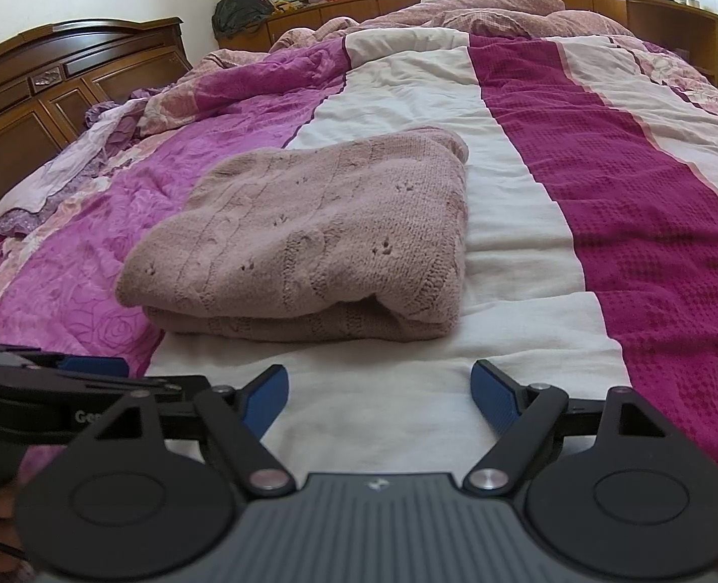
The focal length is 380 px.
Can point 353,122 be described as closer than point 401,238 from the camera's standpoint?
No

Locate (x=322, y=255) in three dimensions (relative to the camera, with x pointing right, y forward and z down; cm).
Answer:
(-1.7, 17.9, -1.7)

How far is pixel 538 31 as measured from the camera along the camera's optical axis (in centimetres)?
68.6

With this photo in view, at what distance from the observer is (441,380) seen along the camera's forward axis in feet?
0.524

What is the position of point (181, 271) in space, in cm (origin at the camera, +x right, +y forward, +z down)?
(-10.7, 20.9, -1.2)

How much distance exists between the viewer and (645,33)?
127.9 cm

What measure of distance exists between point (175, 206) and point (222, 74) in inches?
21.90

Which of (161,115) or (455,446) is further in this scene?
(161,115)

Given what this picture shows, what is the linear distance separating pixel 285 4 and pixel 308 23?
0.305 meters

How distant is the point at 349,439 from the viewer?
0.484 feet

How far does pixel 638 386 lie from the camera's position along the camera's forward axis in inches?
4.89

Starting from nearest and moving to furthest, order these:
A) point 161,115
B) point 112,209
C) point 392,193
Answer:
point 392,193, point 112,209, point 161,115

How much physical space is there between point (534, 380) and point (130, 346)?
266 millimetres

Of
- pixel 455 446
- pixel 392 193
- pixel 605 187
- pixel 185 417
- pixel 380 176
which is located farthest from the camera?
pixel 605 187

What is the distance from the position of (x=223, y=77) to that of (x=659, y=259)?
913mm

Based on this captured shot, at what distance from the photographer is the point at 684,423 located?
0.104 metres

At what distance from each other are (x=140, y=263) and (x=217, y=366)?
0.271 feet

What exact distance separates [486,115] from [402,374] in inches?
15.65

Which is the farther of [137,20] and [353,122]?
[137,20]

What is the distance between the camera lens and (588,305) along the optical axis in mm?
176

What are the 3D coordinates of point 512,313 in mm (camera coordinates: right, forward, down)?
(80, 184, 12)

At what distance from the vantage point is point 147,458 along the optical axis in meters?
0.058

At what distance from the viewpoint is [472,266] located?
8.76 inches
